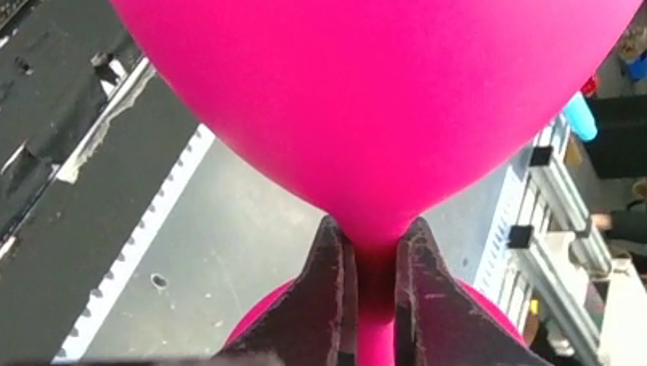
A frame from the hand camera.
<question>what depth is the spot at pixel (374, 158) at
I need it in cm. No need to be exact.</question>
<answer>9 cm</answer>
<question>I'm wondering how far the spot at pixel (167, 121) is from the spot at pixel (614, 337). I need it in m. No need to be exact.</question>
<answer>0.72 m</answer>
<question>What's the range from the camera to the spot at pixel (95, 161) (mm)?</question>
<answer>374 mm</answer>
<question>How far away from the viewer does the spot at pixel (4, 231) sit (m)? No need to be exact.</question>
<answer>0.34 m</answer>
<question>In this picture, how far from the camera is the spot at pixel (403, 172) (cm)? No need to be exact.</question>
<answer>9 cm</answer>
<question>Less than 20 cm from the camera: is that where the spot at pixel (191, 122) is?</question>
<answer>no</answer>
